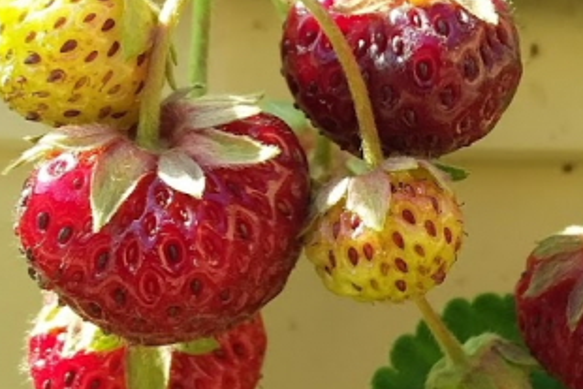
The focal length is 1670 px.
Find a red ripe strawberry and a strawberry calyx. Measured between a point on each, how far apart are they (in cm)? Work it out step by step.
Red ripe strawberry: pixel (166, 218), depth ≈ 13.6 cm
Strawberry calyx: pixel (162, 160), depth ≈ 13.7 cm
Offset across the image ≈ 0.5 cm
Depth offset = 13.7 - 13.6 = 0.1 cm
Total distance = √(offset across the image² + depth offset²) = √(0.5² + 0.1²) = 0.5 cm
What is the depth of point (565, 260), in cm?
16.9
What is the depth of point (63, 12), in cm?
13.2
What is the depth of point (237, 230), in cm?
13.6
